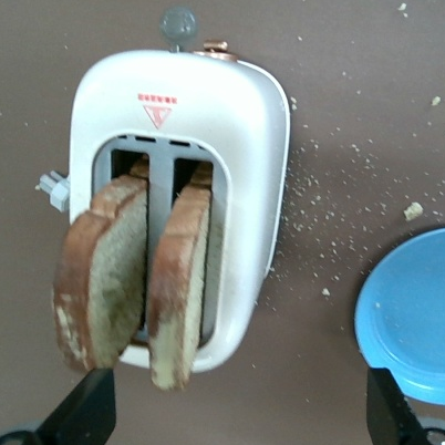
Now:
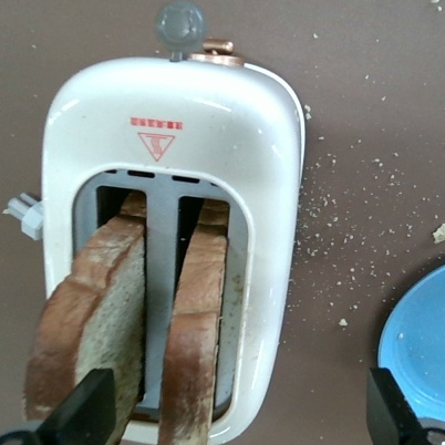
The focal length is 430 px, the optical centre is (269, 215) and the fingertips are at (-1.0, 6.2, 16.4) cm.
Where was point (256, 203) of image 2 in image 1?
[233, 161]
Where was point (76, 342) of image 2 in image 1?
[91, 251]
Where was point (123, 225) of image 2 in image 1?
[131, 179]
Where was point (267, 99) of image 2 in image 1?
[245, 82]
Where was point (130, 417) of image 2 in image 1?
[131, 340]
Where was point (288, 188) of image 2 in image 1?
[260, 151]
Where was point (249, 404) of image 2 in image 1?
[230, 337]
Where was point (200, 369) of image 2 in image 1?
[178, 269]
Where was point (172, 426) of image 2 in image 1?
[157, 312]
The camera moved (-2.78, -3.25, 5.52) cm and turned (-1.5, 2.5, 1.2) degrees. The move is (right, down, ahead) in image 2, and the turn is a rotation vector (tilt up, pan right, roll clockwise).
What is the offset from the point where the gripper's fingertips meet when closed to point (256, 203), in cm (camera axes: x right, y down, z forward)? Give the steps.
Same point in image 1: (233, 161)
Lens distortion: small
Corrected for the turn = (233, 161) rotated by (1.5, -2.5, -1.2) degrees = (213, 150)
Shift in y = 150 - 203 = -53 px
Pixels from centre = 150 - 215 = -65 px
Depth = (focal length * move down - pixels from centre * move ahead) / shift = (430 * (-3.25) - (-65) * 5.52) / (-53) = (-1397.5 - (-358.8)) / (-53) = -1038.7 / (-53) = 19.6 cm
Right of the camera = (x - centre x) * depth / focal length = (256 - 269) * 19.6 / 430 = -0.6 cm
Down from the camera = (y - centre y) * depth / focal length = (203 - 215) * 19.6 / 430 = -0.5 cm
Offset = (right, down, depth) - fingertips = (-0.6, -0.5, 19.6) - (-1.0, 6.2, 16.4) = (0.4, -6.7, 3.2) cm
If I closed now, would that point be between the fingertips? no
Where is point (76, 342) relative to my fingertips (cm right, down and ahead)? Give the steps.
Same point in image 1: (91, 251)
Lens distortion: small
Corrected for the turn = (91, 251) rotated by (1.5, -2.5, -1.2) degrees = (70, 244)
Shift in y = 244 - 342 = -98 px
Pixels from centre = 244 - 215 = 29 px
Depth = (focal length * move down - pixels from centre * move ahead) / shift = (430 * (-3.25) - 29 * 5.52) / (-98) = (-1397.5 - 160.08) / (-98) = -1557.58 / (-98) = 15.9 cm
Right of the camera = (x - centre x) * depth / focal length = (76 - 269) * 15.9 / 430 = -7.1 cm
Down from the camera = (y - centre y) * depth / focal length = (342 - 215) * 15.9 / 430 = 4.7 cm
Offset = (right, down, depth) - fingertips = (-7.1, 4.7, 15.9) - (-1.0, 6.2, 16.4) = (-6.1, -1.5, -0.5) cm
If I closed now, would that point be between the fingertips? no
